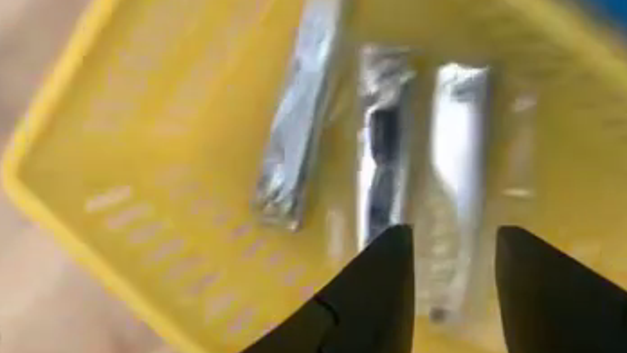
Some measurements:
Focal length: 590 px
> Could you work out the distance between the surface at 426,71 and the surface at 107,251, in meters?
Somewhere around 0.098 meters.
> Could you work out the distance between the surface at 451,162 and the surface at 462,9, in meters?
Somewhere around 0.043 meters.
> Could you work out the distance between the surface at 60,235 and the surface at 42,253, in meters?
Somewhere around 0.079 meters.
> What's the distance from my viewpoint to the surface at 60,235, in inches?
The surface at 60,235 sits about 6.3 inches away.
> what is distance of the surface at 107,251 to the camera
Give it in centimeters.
The camera is 16.0 centimeters from the surface at 107,251.
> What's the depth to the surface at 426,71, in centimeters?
Maybe 16.4 centimeters.
